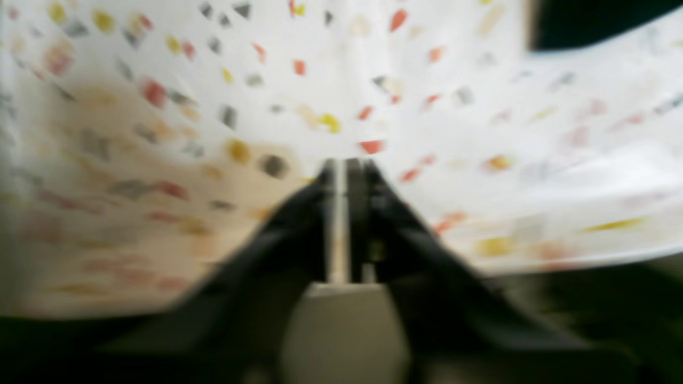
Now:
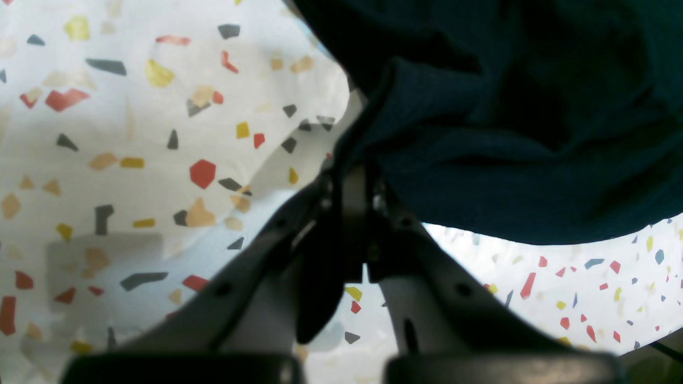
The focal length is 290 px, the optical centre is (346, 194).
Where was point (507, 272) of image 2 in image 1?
[509, 138]
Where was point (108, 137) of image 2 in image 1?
[68, 79]
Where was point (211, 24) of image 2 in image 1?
out of view
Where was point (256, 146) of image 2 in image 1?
[173, 54]
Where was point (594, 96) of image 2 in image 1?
out of view
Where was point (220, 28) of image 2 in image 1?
out of view
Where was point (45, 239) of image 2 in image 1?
[53, 168]
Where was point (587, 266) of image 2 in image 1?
[662, 111]
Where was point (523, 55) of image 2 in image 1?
out of view
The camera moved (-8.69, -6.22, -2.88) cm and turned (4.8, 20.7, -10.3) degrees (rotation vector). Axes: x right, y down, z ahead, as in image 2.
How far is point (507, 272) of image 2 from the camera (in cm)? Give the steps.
Same point in image 1: (509, 138)
Lens distortion: small
With the camera's turn undone = (509, 138) rotated by (-4.8, -20.7, 10.3) degrees = (394, 186)
Parallax in x = 394 − 507 = -113 px
Pixels from centre = 394 − 346 = 48 px
Depth = (focal length × move right − pixels from centre × move ahead) ÷ parallax = (290 × (-8.69) − 48 × (-2.88)) ÷ (-113) = (-2520.1 − (-138.24)) ÷ (-113) = -2381.86 ÷ (-113) = 21.1 cm
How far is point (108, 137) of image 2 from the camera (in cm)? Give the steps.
Same point in image 1: (68, 79)
Lens distortion: small
With the camera's turn undone = (68, 79) rotated by (-4.8, -20.7, 10.3) degrees = (-181, -39)
Parallax in x = -181 − 108 = -289 px
Pixels from centre = -181 − 346 = -527 px
Depth = (focal length × move right − pixels from centre × move ahead) ÷ parallax = (290 × (-8.69) − (-527) × (-2.88)) ÷ (-289) = (-2520.1 − 1517.76) ÷ (-289) = -4037.86 ÷ (-289) = 14.0 cm
